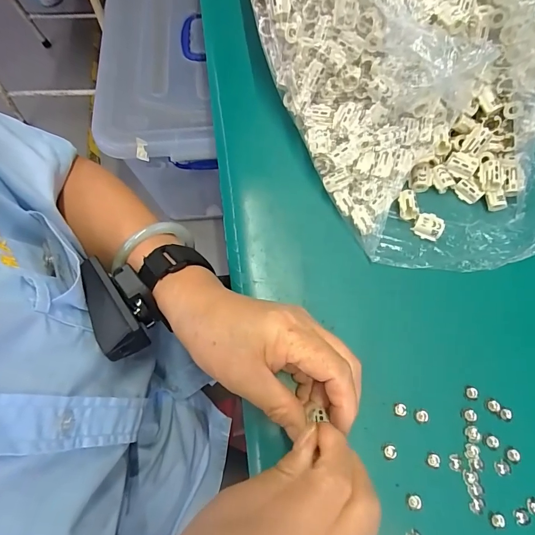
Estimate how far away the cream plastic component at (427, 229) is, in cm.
30.7
